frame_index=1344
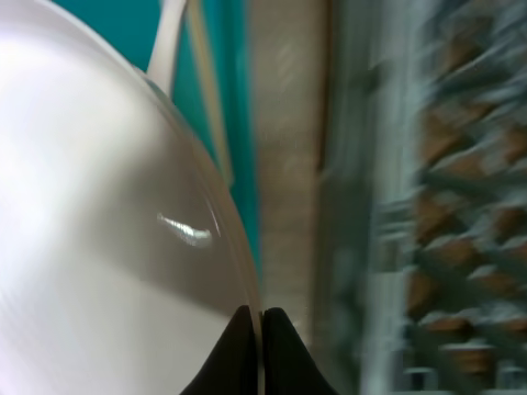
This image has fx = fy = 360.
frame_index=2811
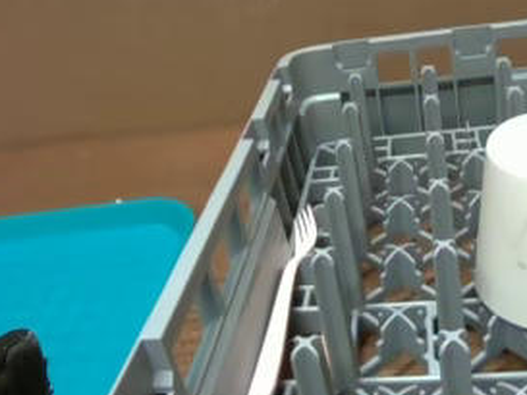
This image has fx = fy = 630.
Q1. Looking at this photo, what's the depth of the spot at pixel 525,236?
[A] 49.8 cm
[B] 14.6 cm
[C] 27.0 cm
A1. [C] 27.0 cm

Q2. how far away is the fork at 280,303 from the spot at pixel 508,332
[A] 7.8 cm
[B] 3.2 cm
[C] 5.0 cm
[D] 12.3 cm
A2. [D] 12.3 cm

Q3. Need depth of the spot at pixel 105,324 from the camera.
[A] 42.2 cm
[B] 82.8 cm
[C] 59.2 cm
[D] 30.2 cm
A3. [A] 42.2 cm

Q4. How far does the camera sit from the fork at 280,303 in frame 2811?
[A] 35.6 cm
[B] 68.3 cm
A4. [A] 35.6 cm

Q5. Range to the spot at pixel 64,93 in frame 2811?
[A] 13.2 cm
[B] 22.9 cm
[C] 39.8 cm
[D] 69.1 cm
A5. [D] 69.1 cm

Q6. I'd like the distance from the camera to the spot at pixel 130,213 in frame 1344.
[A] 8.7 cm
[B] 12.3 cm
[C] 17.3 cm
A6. [B] 12.3 cm

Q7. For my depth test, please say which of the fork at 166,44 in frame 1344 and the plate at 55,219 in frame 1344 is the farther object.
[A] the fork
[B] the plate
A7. [A] the fork

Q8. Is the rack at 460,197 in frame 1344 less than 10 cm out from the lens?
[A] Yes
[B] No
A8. [B] No

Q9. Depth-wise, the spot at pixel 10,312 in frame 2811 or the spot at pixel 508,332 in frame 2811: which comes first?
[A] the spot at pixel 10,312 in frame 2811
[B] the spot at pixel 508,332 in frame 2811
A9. [B] the spot at pixel 508,332 in frame 2811

